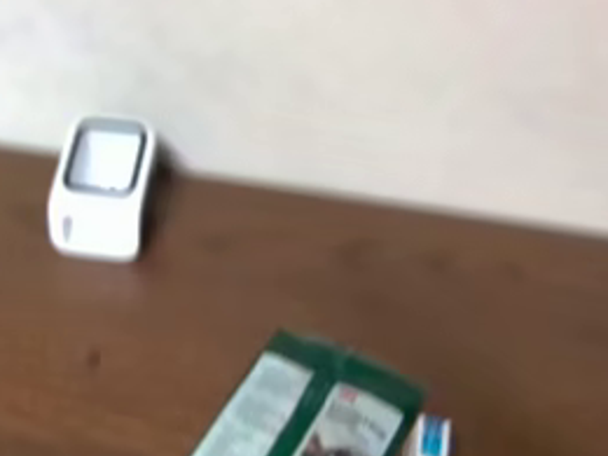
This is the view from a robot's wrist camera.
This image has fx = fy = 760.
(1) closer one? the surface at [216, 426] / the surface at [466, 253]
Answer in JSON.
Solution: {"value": "surface at [216, 426]"}
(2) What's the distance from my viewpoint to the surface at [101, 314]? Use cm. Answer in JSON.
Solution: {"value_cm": 68.4}
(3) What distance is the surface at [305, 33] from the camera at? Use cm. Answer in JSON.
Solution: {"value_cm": 71.1}
